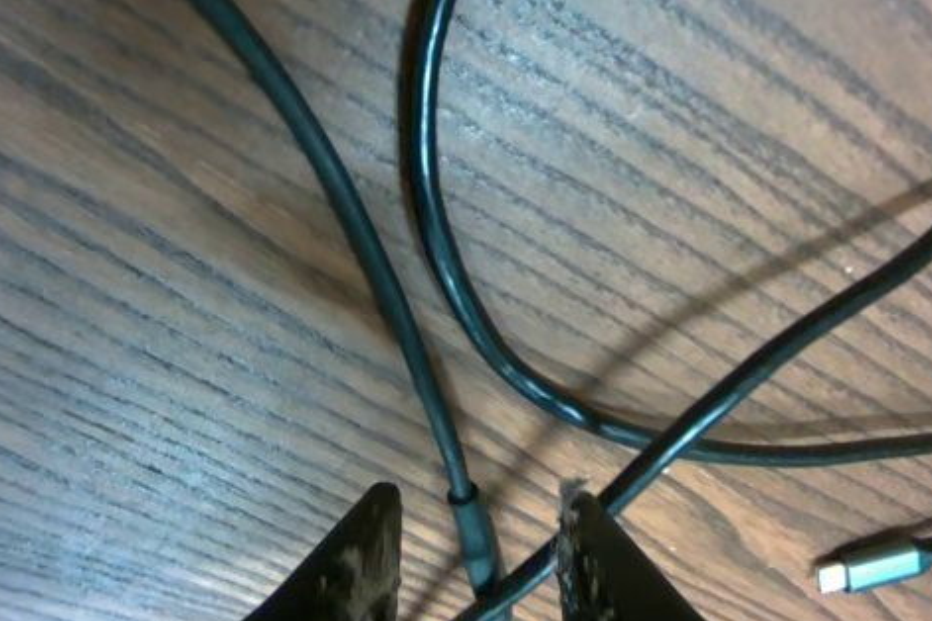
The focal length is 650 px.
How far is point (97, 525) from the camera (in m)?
0.11
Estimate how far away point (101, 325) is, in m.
0.10
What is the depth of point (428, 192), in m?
0.10
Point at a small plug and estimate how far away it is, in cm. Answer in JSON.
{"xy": [875, 566], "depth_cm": 17.8}
